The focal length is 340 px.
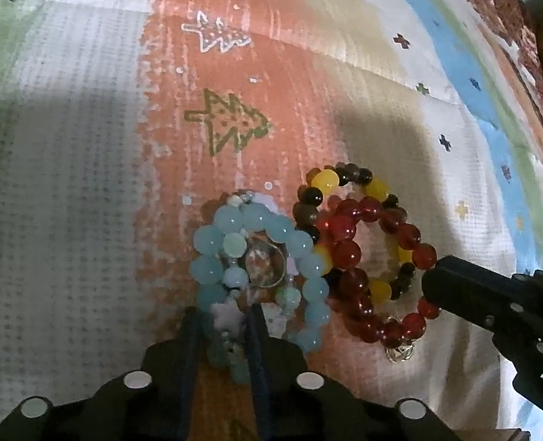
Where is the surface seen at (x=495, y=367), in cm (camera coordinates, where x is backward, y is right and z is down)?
(-18.9, 16.8, 10.1)

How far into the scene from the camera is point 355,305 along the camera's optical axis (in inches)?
5.94

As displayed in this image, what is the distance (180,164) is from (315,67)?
0.400 feet

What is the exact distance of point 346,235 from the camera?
15.4 cm

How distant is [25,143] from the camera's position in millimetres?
107

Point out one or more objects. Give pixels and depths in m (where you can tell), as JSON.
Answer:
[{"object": "pale blue bracelet", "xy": [261, 225]}, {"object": "striped cloth", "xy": [85, 147], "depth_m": 0.119}, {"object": "small metal charm", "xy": [400, 354], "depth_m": 0.160}]

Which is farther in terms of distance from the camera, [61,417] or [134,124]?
[134,124]

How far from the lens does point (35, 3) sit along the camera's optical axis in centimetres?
12.7

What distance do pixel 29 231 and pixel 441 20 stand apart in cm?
56.7

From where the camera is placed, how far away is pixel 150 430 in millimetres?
59

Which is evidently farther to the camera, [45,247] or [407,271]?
[407,271]

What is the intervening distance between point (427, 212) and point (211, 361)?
16.7 cm

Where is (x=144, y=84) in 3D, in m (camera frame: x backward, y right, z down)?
(-0.142, -0.058, -0.065)

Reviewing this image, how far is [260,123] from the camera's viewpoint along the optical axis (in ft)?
0.538

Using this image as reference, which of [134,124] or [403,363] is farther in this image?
[403,363]

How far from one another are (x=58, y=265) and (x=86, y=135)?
0.056 m

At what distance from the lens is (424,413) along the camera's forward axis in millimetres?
64

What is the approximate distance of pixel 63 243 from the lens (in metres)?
0.104
